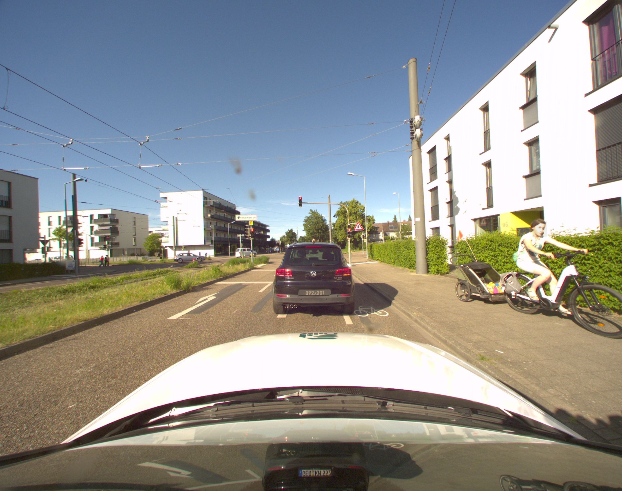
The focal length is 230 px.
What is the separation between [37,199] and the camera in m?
22.0

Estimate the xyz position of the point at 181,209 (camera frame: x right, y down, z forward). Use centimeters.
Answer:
(-3278, -834, 5704)

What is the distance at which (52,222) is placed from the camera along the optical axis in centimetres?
5980

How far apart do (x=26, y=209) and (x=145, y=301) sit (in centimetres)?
2669

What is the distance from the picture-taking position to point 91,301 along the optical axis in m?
6.76

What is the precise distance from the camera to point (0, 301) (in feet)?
25.5

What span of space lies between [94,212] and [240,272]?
69.5 meters

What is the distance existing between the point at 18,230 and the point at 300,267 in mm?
30401

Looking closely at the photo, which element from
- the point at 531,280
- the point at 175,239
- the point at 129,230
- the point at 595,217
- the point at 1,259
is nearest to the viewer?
the point at 531,280

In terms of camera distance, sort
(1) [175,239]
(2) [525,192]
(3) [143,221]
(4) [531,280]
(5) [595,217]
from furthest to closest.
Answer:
1. (3) [143,221]
2. (1) [175,239]
3. (2) [525,192]
4. (5) [595,217]
5. (4) [531,280]

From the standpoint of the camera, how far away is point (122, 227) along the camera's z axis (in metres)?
62.4

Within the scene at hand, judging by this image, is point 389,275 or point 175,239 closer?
point 389,275

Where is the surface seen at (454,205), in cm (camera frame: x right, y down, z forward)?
(862, -237, 1436)

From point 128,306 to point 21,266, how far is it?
21.0 m

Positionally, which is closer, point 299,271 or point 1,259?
point 299,271

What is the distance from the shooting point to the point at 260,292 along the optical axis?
790cm

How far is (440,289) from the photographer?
22.8 feet

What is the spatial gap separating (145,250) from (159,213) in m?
10.8

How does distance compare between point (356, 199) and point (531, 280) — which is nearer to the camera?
point (531, 280)

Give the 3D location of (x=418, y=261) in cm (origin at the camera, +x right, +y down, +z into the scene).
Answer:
(477, 79, 1077)

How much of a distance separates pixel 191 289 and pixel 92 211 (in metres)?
73.8

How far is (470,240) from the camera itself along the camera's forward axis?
25.4ft

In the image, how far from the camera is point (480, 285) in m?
5.24
